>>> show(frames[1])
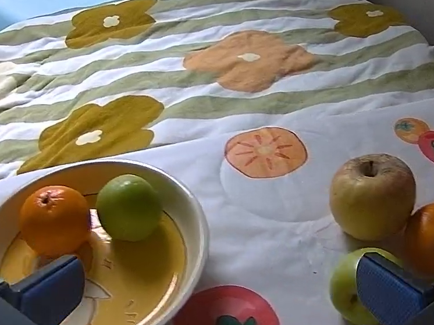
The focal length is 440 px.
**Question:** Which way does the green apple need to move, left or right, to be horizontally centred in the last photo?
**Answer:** Right

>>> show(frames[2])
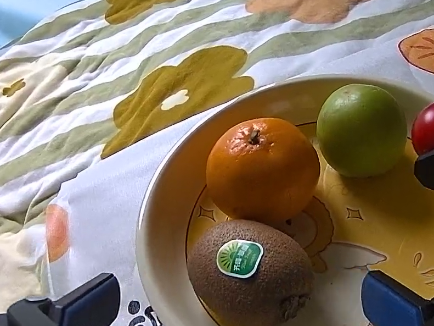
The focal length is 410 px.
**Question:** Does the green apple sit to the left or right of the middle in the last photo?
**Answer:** Right

